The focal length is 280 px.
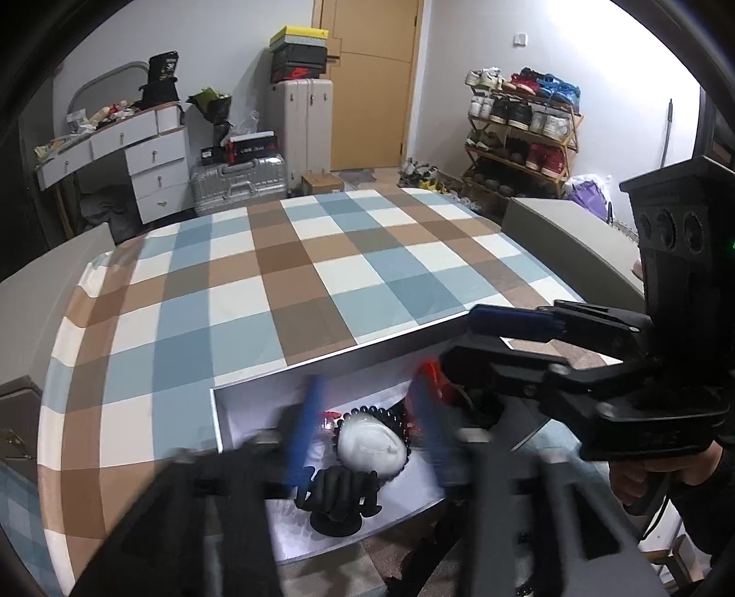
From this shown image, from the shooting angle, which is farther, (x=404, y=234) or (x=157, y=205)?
(x=157, y=205)

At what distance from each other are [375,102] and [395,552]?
8.075 feet

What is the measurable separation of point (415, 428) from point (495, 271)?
0.265 m

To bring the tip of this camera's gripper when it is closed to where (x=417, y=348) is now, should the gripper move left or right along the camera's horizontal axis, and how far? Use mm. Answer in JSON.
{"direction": "right", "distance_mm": 34}

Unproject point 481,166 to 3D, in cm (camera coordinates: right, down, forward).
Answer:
(71.2, -93.4, 150.4)

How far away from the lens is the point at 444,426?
0.268ft

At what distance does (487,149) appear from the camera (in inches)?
52.09

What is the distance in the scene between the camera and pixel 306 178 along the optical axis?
4.581 feet

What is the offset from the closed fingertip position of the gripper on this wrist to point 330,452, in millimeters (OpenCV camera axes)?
(-24, 56, 39)

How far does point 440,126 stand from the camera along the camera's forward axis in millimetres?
1842

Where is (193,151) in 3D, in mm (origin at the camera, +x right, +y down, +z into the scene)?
(-1122, -1045, 1333)

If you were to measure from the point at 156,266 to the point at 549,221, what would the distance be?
0.644 m

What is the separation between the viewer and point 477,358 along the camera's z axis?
0.109 meters

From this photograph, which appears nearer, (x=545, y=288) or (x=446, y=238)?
(x=545, y=288)

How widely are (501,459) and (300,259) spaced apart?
31.5cm

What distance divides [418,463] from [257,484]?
0.141 meters

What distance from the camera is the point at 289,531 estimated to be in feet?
0.422

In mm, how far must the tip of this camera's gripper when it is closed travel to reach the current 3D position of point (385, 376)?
68

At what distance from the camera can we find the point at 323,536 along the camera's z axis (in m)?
0.129

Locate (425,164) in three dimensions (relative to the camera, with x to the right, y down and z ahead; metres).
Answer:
(0.486, -1.278, 2.136)

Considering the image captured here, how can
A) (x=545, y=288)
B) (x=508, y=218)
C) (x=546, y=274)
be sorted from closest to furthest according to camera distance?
(x=545, y=288)
(x=546, y=274)
(x=508, y=218)

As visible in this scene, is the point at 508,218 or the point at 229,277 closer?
the point at 229,277

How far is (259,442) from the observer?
0.246 feet

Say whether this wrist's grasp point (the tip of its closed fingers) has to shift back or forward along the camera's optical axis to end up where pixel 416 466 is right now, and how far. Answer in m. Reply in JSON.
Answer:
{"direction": "forward", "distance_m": 0.037}

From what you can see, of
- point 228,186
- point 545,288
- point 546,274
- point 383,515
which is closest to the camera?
point 383,515

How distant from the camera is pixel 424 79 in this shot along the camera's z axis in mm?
1732

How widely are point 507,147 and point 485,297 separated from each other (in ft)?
4.763
